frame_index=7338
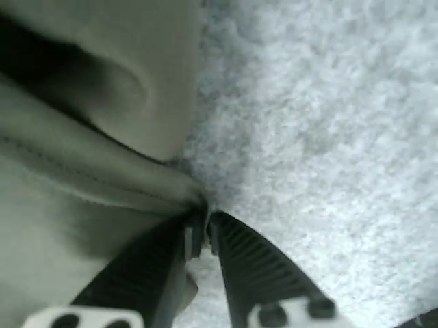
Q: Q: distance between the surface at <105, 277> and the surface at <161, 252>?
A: It comes to 18 mm.
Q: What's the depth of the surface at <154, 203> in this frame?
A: The camera is 115 mm from the surface at <154, 203>.
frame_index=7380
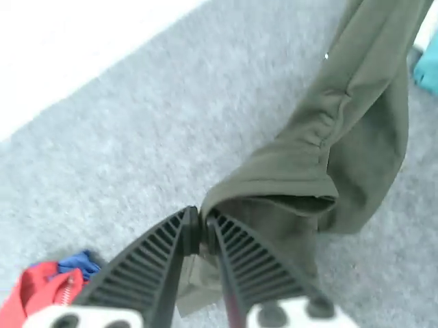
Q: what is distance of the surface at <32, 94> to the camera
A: About 376 mm.
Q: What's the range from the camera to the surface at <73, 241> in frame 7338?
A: Maybe 118 mm.
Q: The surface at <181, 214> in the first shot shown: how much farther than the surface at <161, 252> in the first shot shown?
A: About 20 mm.
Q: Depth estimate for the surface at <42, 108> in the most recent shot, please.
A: It's about 372 mm away.
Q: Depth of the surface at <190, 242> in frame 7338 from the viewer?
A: I'd say 113 mm.
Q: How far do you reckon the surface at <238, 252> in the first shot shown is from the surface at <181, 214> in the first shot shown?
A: roughly 30 mm
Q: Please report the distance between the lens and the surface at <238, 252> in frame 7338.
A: Estimated at 101 mm.
